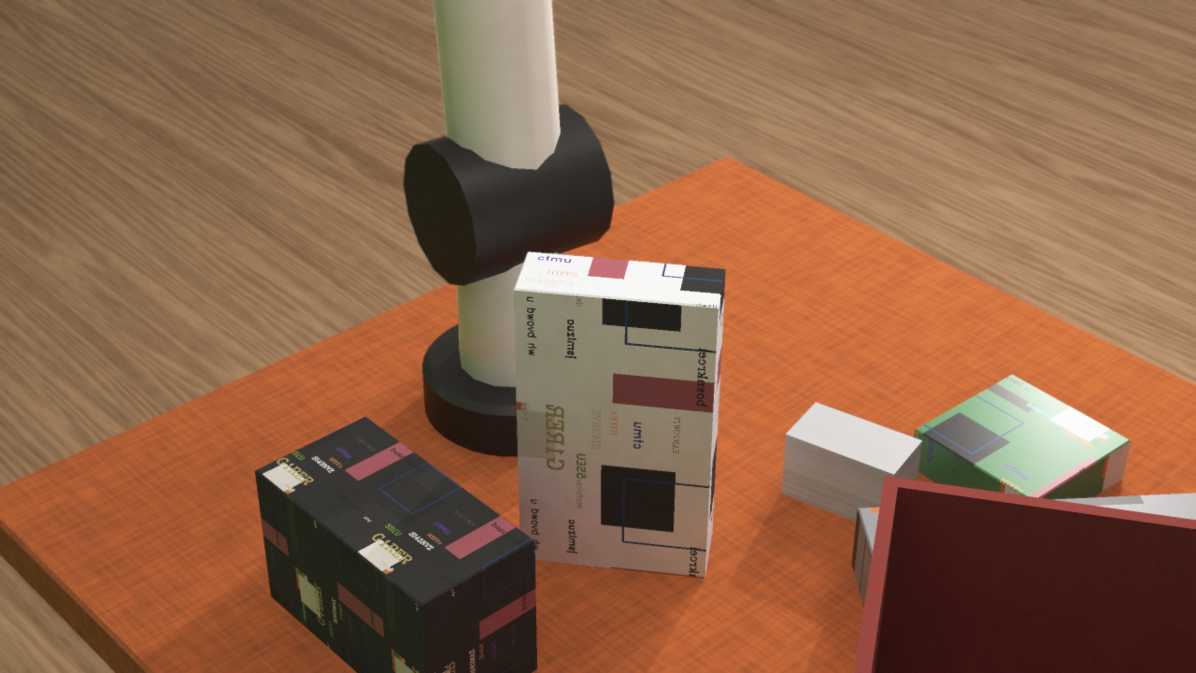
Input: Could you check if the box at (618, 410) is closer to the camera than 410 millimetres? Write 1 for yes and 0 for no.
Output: 0
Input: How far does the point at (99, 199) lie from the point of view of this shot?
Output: 3030 millimetres
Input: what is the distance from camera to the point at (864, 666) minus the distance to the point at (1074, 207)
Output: -2323 millimetres
